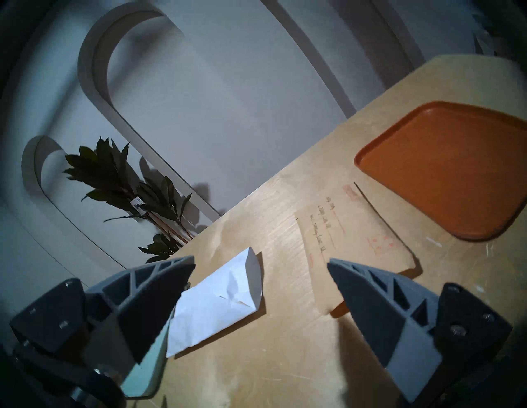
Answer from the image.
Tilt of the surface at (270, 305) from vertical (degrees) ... 90 deg
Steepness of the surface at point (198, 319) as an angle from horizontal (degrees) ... 34 deg
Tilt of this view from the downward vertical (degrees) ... 68 deg
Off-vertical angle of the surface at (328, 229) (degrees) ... 87 deg
